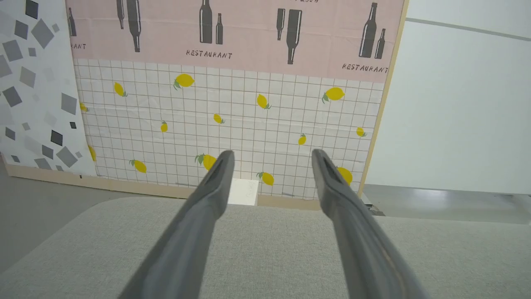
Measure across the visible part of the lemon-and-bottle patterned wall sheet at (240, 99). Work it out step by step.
Real span ≈ 126.1 cm
Opposite edges: (80, 99), (381, 99)
Apparent span = 381 - 80 = 301 px
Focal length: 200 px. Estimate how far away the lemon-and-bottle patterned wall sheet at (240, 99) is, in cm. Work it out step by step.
Depth = focal length × real span / apparent span = 200 × 126.1 / 301 = 83.8 cm
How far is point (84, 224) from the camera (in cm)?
34.5
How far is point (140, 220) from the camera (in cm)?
35.3
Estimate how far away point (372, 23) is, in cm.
71.3
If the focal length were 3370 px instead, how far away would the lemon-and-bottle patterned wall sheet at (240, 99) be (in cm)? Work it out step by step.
Depth = focal length × real span / apparent span = 3370 × 126.1 / 301 = 1411.8 cm
